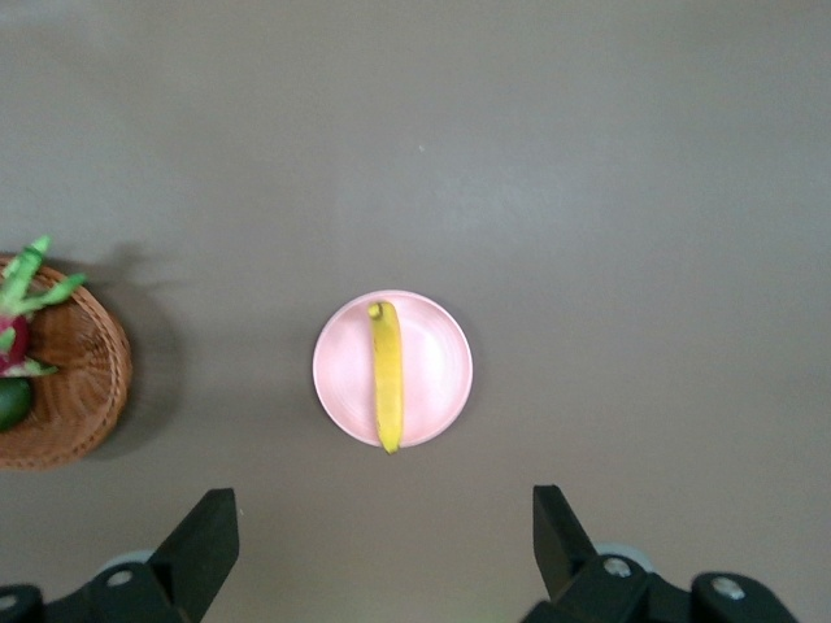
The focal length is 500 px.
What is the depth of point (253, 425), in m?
0.653
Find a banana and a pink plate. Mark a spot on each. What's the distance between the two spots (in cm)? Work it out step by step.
Banana: pixel (382, 312), depth ≈ 59.3 cm
Pink plate: pixel (434, 344), depth ≈ 63.8 cm
Offset in the image plane ≈ 7.5 cm
Depth offset = 63.8 − 59.3 = 4.5 cm
Total distance = √(offset in the image plane² + depth offset²) = √(7.5² + 4.5²) = 8.7 cm
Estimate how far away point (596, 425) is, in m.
0.664
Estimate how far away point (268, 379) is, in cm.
64.6
